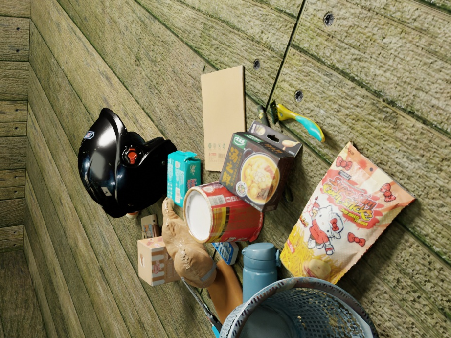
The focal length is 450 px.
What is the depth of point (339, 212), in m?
0.618
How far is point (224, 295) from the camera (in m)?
0.934
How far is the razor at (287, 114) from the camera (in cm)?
71.9
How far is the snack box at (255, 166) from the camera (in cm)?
78.0
